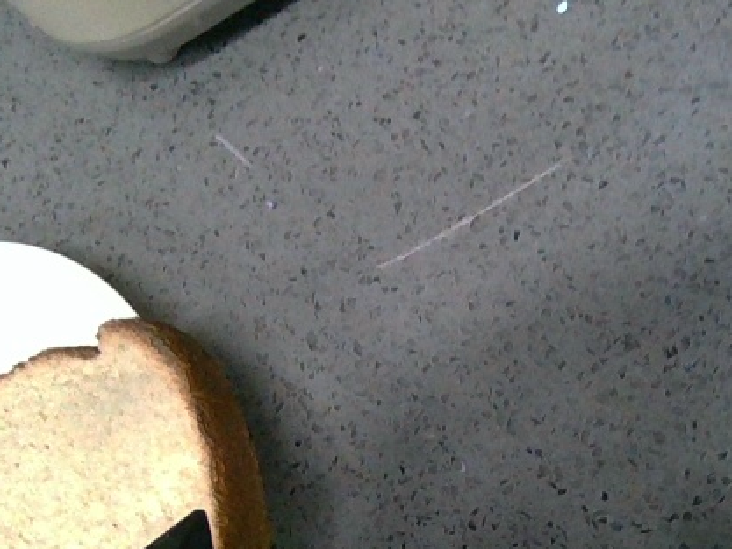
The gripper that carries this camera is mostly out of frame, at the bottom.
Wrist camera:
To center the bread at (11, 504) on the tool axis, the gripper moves 11.4 cm to the left and 4.8 cm down.
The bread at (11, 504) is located 13.8 cm from the end effector's fingertips.
